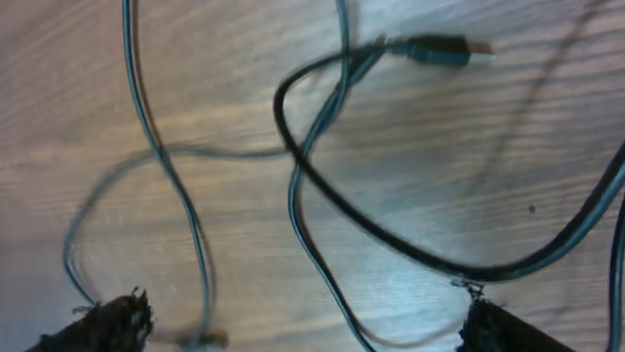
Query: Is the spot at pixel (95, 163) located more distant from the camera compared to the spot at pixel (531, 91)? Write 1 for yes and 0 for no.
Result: 1
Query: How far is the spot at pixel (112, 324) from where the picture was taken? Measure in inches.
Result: Approx. 3.0 inches.
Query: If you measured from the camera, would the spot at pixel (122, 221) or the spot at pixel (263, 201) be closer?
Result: The spot at pixel (263, 201).
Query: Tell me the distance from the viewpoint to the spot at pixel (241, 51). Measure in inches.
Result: Approx. 8.5 inches.
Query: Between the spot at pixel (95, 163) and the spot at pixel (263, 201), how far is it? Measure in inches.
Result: Approx. 5.3 inches.
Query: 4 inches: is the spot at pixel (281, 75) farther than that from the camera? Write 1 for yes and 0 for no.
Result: 1
